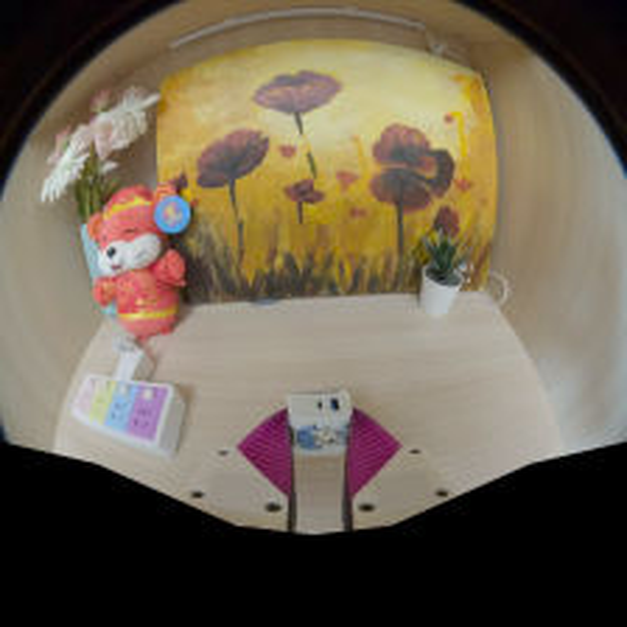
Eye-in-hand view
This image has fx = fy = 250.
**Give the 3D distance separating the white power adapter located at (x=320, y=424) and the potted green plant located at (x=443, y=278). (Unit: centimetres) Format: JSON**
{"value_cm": 26.2}

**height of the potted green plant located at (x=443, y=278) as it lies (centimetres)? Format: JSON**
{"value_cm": 12.2}

